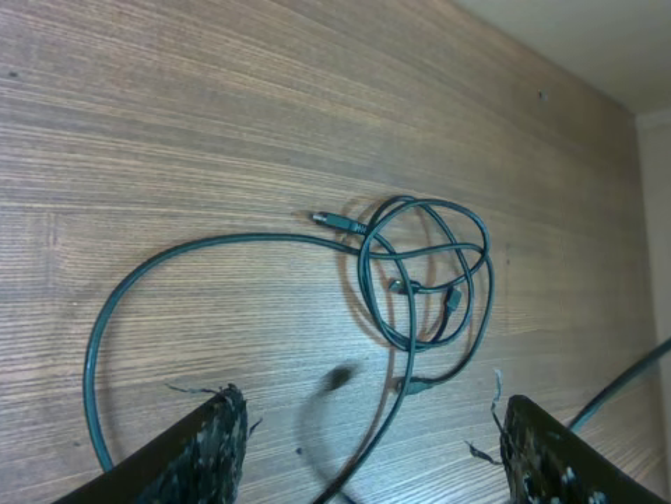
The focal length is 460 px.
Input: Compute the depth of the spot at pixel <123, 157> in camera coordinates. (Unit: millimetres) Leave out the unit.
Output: 298
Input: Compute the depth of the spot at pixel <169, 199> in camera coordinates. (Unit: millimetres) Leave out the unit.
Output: 311
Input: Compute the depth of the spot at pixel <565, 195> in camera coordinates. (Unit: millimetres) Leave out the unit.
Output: 625
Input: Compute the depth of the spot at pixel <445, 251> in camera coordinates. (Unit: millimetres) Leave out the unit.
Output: 462
